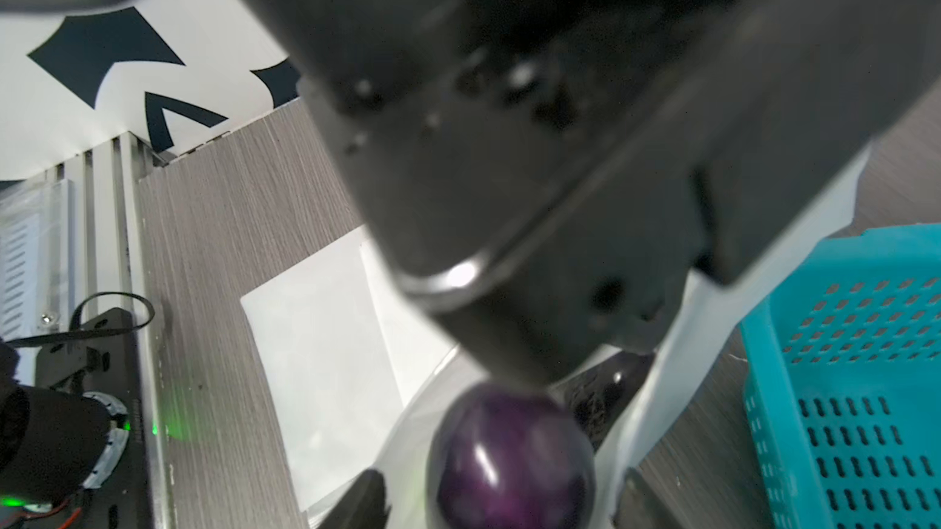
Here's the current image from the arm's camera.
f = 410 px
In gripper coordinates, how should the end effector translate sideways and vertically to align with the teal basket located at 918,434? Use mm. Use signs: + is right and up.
(+235, -102)
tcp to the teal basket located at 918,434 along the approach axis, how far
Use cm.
10.5
